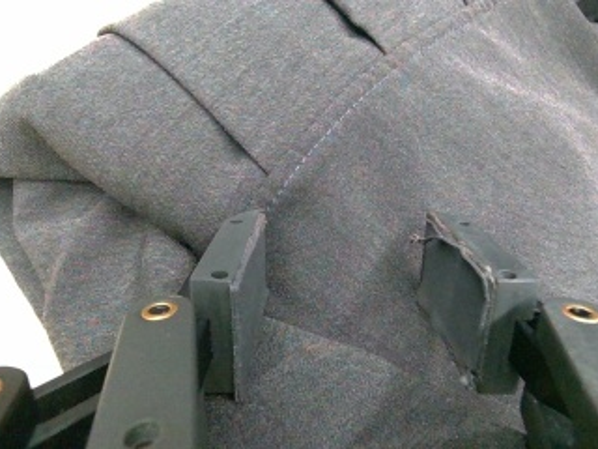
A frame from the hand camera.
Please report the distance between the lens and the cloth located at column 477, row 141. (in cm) 15.1
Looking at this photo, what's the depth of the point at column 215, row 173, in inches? 4.2
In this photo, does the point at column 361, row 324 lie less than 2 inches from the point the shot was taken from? No.
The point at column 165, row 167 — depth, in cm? 10.4
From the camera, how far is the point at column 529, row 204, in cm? 14.3
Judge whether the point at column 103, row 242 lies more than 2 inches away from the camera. Yes.
